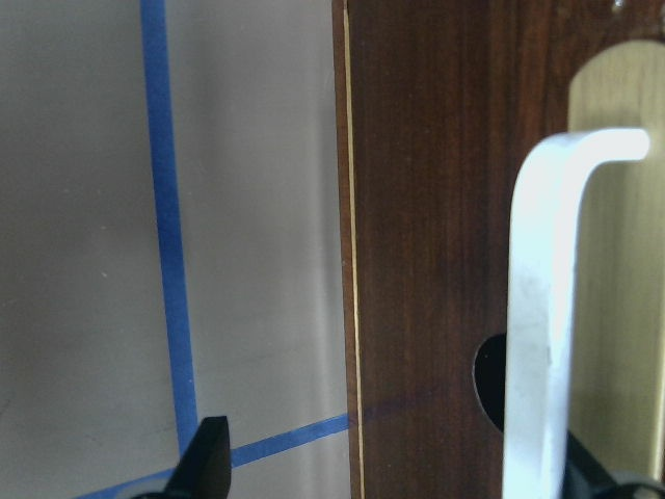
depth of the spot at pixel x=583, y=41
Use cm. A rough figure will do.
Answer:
The range from the camera to the spot at pixel x=583, y=41 is 13 centimetres.
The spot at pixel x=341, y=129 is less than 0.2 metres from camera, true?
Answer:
Nope
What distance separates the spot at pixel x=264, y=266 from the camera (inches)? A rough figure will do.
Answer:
The distance between the lens and the spot at pixel x=264, y=266 is 9 inches.
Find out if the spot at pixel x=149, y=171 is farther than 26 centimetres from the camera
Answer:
Nope
